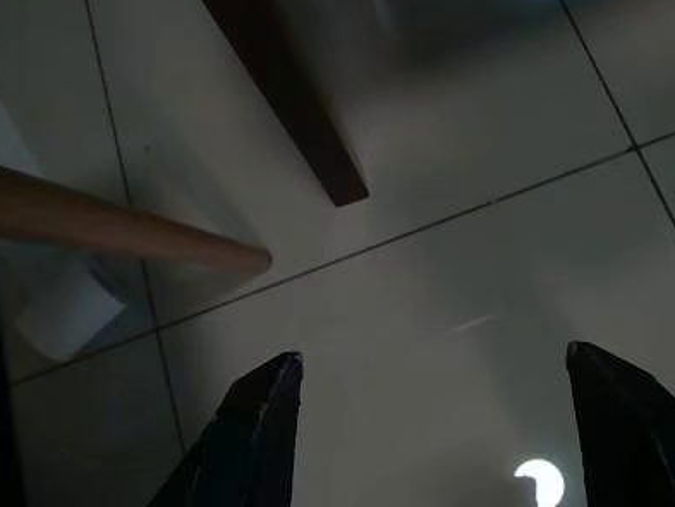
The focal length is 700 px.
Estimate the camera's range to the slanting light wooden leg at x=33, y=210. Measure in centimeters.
Approximately 43.3 cm.
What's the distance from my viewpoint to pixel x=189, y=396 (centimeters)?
Approximately 77.8 cm.
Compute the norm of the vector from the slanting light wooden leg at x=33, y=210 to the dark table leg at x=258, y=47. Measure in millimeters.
Approximately 182 mm.
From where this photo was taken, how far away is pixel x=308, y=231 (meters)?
Approximately 0.781 m.
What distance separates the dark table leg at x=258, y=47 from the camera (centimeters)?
Approximately 48.8 cm.
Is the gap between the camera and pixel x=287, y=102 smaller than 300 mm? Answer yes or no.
No.
